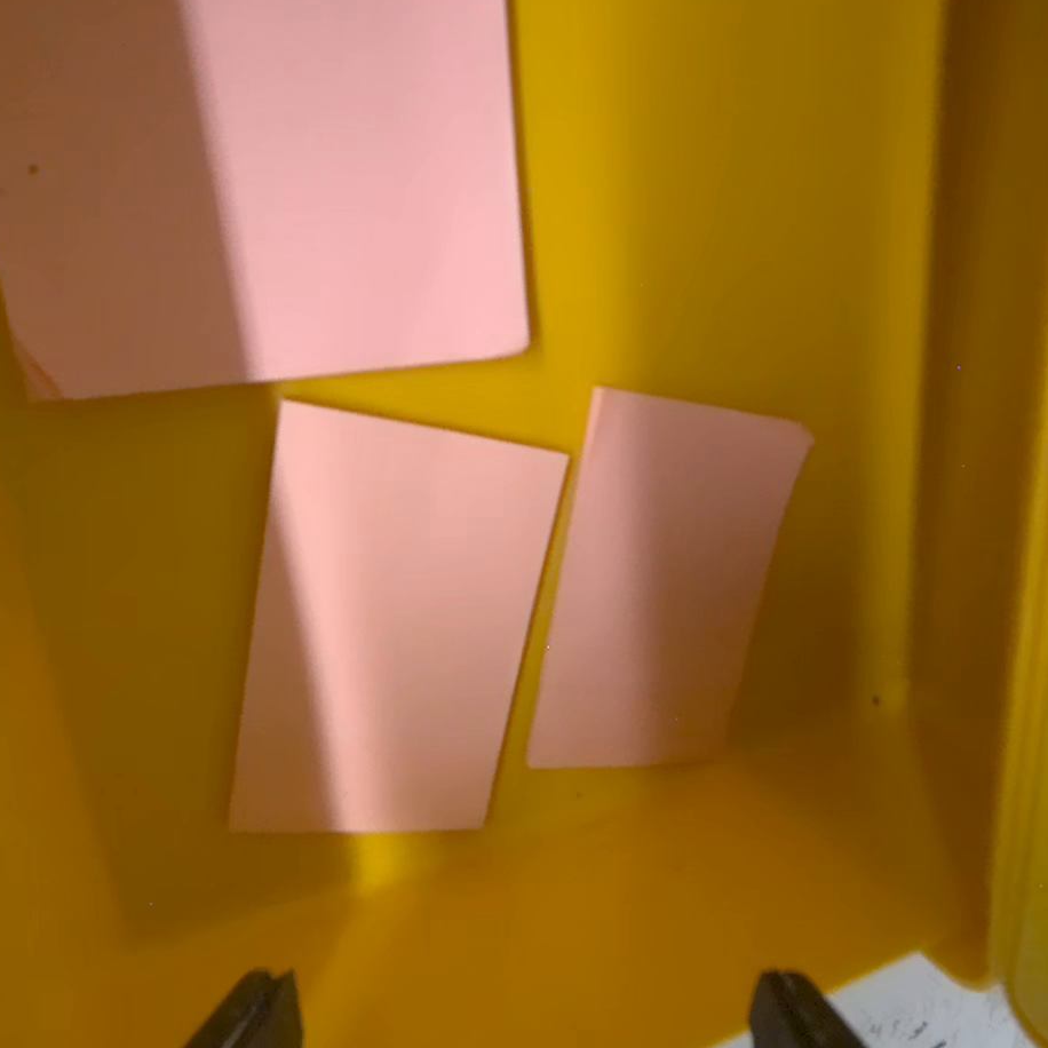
<question>What length does the pink note seen at column 690, row 474 have?</question>
<answer>0.078 m</answer>
